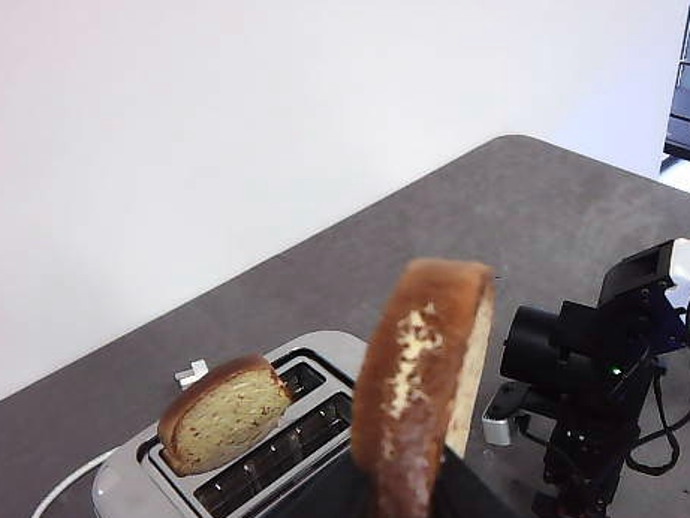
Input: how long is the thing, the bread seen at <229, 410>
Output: About 105 mm.
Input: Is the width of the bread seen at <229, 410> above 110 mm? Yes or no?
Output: no
